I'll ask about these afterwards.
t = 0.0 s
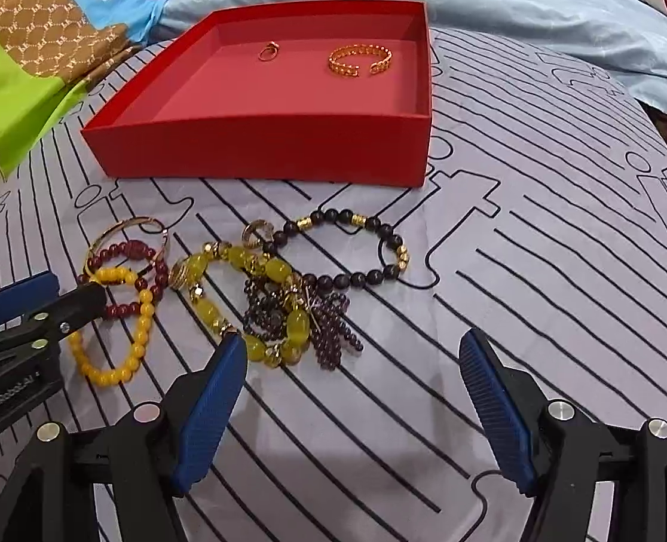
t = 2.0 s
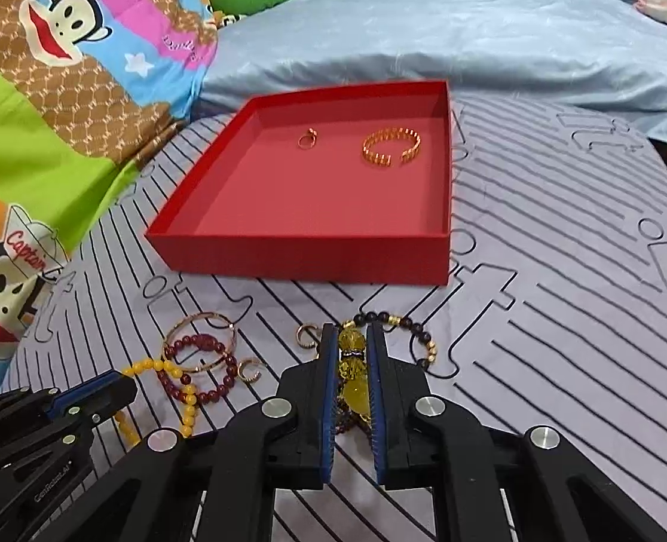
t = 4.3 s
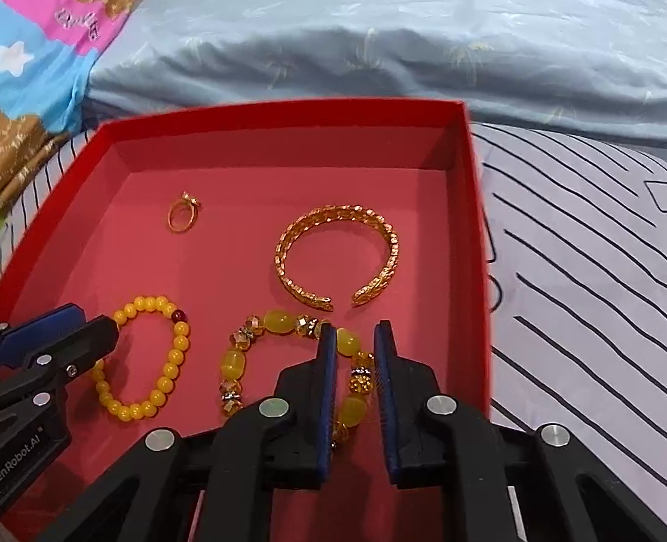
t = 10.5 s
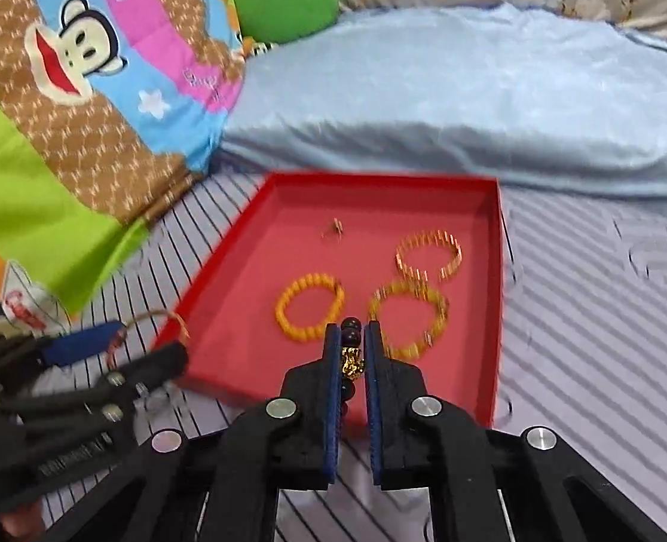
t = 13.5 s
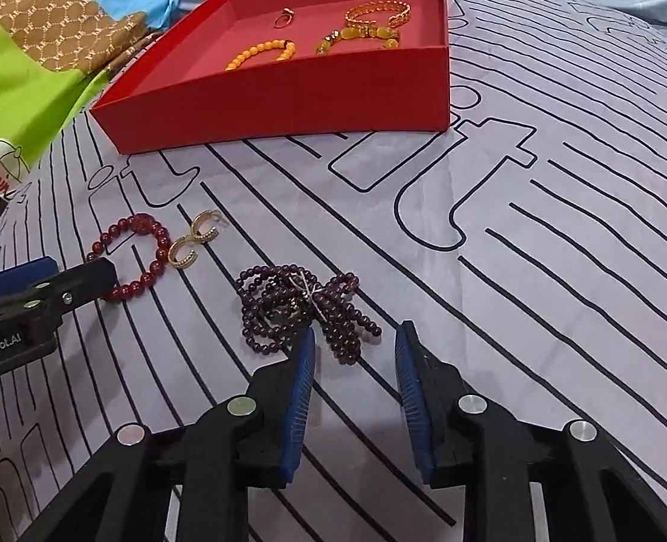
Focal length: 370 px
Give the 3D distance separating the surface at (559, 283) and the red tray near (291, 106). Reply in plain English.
Straight-line distance, the surface at (559, 283) to the red tray near (291, 106): 15.5cm.
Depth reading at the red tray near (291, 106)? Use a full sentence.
In camera coordinates, the red tray near (291, 106) has a depth of 18.2cm.
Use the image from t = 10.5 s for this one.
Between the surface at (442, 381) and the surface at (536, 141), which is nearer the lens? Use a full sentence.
Of the surface at (536, 141) and the surface at (442, 381), the lower depth value goes to the surface at (442, 381).
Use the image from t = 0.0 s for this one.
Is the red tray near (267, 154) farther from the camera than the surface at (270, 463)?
yes
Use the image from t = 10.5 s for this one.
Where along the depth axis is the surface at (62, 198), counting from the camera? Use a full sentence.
The surface at (62, 198) appears at a camera distance of 40.9cm.
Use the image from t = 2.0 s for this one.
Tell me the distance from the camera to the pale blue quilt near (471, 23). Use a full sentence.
The pale blue quilt near (471, 23) has a depth from the camera of 52.2cm.
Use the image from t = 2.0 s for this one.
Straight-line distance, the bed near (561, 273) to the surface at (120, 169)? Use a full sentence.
The estimated distance from the surface at (120, 169) to the bed near (561, 273) is 56.2cm.
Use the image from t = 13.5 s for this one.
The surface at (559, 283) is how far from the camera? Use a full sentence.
The z-distance from the camera to the surface at (559, 283) is 12.5cm.
